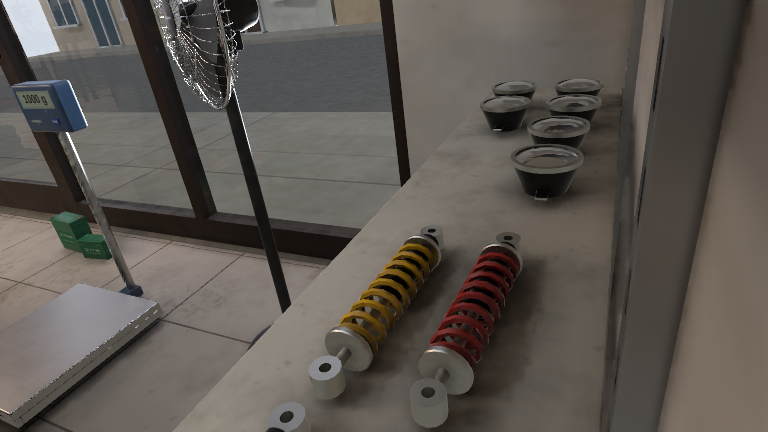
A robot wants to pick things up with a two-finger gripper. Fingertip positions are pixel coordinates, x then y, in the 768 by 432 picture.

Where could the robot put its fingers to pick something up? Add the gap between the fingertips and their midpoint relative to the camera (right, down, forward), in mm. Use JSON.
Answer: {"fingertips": [[303, 383], [360, 395]], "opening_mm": 51, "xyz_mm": [-42, 138, 372]}

